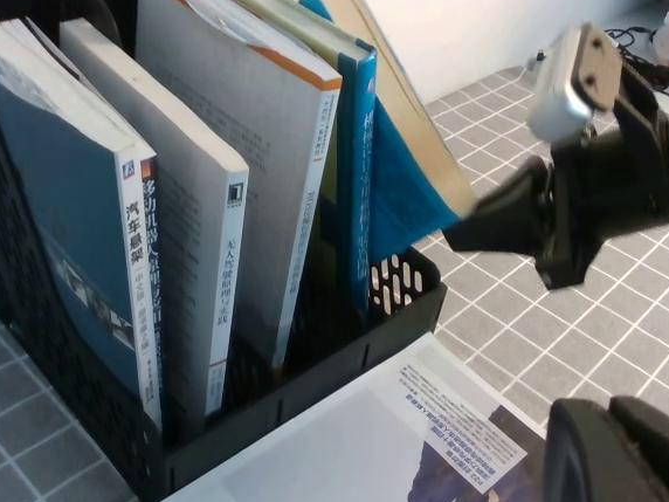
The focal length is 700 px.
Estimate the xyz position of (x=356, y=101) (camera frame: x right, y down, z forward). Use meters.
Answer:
(0.013, -0.087, 0.413)

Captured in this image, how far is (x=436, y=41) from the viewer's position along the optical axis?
37.26 inches

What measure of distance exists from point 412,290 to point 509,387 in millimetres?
122

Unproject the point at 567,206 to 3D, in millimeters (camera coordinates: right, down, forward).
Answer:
(126, -24, 386)

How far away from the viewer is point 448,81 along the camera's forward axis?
1.020m

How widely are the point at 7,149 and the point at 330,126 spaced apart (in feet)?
0.583

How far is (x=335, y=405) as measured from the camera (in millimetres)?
499

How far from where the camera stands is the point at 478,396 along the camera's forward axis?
0.521 metres

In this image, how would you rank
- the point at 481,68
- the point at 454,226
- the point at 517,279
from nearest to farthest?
the point at 454,226 → the point at 517,279 → the point at 481,68

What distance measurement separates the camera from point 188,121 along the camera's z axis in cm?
36.0

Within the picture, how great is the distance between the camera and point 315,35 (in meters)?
0.406

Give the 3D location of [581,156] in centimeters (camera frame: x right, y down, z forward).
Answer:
(13.4, -5.1, 39.0)

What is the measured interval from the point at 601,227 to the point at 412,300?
207 millimetres

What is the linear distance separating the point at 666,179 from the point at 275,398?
260mm

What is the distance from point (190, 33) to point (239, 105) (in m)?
0.057

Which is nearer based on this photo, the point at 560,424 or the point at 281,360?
the point at 560,424

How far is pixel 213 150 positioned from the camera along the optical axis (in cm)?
34.4

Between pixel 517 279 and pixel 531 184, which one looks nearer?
pixel 531 184

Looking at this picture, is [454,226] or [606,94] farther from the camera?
[454,226]

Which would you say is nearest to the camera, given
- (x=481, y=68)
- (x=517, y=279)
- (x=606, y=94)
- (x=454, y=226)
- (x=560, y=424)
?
(x=560, y=424)

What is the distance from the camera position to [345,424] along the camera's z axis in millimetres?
488

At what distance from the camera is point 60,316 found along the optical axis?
44.9 centimetres

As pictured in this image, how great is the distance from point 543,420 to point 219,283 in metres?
0.320
